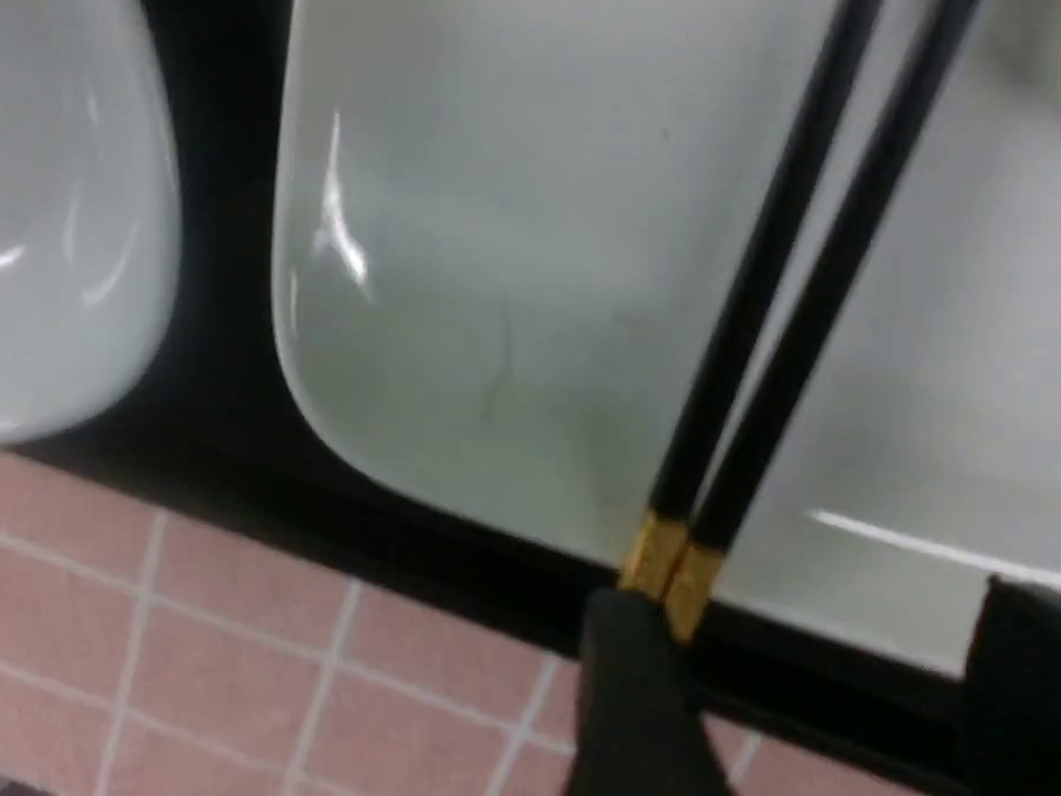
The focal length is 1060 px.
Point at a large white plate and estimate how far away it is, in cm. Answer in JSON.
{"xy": [542, 98], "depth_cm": 17.9}
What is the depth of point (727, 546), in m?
0.190
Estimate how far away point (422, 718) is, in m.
0.259
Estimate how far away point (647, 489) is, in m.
0.203
